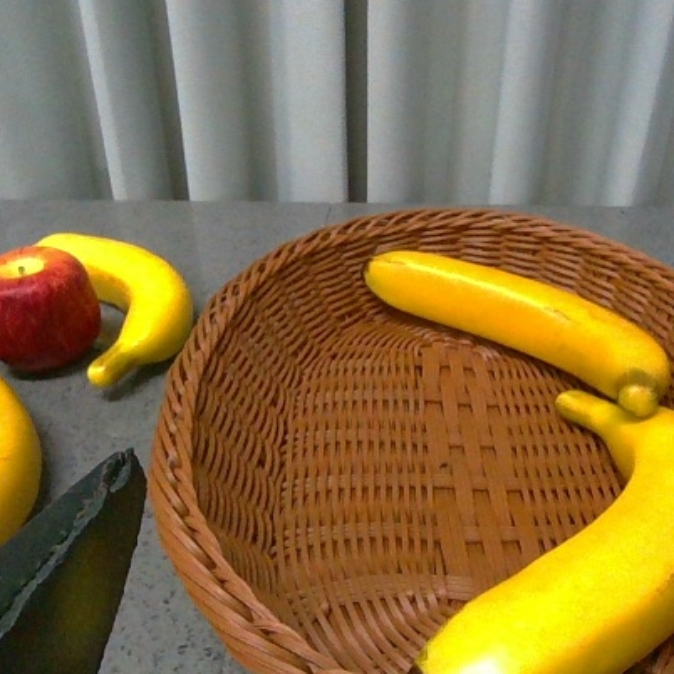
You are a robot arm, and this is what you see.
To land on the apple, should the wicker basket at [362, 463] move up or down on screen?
up
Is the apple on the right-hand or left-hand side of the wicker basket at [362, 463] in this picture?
left
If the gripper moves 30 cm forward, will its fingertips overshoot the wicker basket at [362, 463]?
yes
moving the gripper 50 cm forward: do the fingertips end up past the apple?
yes
